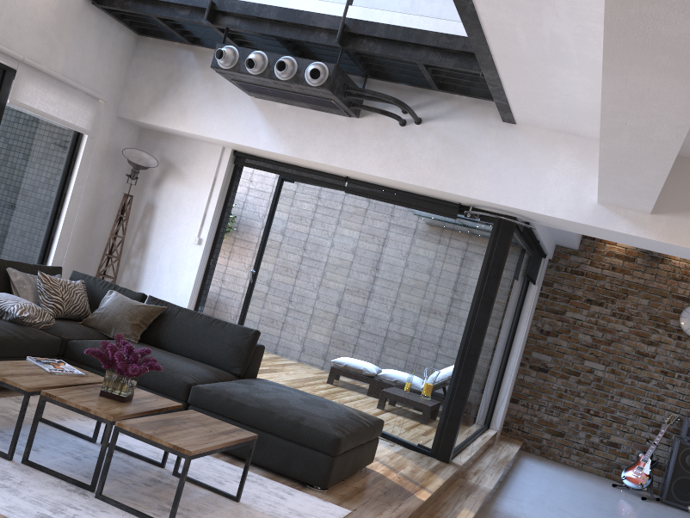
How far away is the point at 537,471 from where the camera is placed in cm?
788

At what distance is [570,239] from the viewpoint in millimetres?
8149

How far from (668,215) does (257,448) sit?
10.5 feet

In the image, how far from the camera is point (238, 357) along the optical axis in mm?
5361

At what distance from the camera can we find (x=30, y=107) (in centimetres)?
584

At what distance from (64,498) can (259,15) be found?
3735 mm

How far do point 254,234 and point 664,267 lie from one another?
5104 millimetres

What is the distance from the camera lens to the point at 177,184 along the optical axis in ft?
23.0

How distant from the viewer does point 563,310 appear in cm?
892

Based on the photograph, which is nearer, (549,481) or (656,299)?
(549,481)

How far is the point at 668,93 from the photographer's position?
2.83m

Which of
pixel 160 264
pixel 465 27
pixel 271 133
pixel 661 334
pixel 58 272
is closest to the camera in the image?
pixel 465 27

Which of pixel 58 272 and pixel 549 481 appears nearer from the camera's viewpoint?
pixel 58 272

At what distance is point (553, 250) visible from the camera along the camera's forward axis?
8.92m

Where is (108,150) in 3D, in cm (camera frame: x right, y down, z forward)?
(-212, -98, 683)

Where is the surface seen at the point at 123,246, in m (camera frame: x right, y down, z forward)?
(-2.07, -0.12, 7.11)

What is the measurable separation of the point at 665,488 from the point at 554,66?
18.5 feet

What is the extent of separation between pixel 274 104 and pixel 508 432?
4.92m

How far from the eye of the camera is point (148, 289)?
22.9ft

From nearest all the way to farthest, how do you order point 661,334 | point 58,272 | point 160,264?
1. point 58,272
2. point 160,264
3. point 661,334

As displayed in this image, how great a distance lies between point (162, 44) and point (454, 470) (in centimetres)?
439

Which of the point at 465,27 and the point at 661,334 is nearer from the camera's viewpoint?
the point at 465,27

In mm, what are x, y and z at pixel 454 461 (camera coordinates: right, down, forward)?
(900, 1662, 6256)
